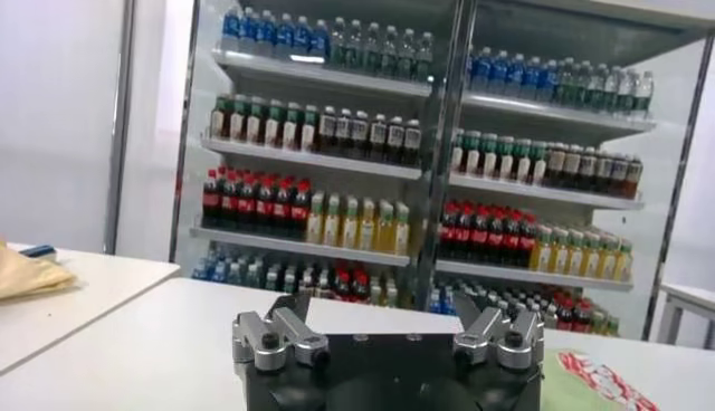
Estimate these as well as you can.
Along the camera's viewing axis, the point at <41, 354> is 0.41 metres out.
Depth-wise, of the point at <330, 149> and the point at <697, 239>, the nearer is the point at <330, 149>.
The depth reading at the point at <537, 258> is 1.47 metres.
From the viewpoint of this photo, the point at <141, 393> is 0.37 metres away.
